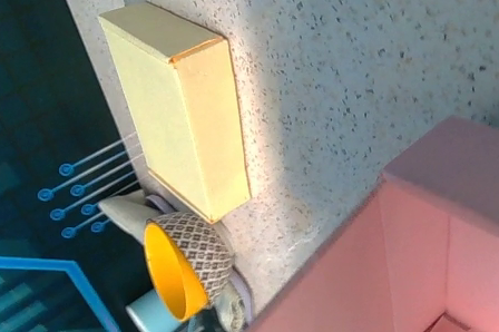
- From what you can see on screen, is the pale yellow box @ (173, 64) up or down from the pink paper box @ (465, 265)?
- up
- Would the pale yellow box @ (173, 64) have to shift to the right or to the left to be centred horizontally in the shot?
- right
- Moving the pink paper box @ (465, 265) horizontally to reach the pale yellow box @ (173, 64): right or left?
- left
